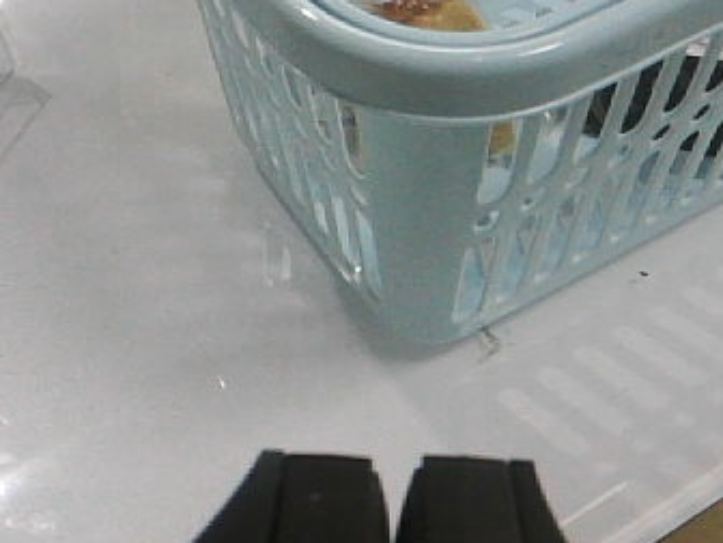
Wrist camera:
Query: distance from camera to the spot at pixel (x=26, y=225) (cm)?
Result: 47.3 centimetres
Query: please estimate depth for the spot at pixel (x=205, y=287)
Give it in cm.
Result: 44.9 centimetres
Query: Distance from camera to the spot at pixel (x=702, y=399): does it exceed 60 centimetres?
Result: no
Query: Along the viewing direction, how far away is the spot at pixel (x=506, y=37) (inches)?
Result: 10.4 inches
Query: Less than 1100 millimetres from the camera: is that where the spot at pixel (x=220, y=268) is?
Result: yes
